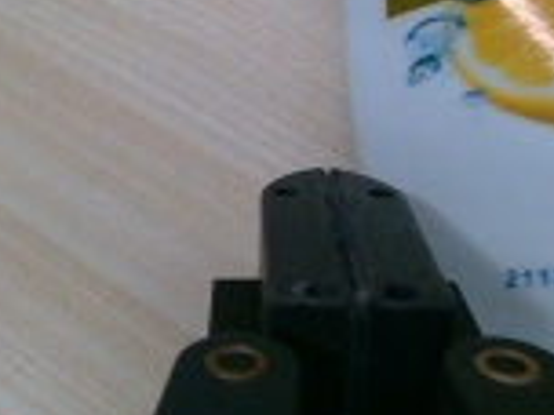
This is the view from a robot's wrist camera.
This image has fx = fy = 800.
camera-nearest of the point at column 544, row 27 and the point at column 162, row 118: The point at column 544, row 27.
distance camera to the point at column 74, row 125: 14 cm.
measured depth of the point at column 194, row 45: 15 cm.
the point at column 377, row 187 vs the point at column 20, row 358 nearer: The point at column 377, row 187.
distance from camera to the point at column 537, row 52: 10 cm.
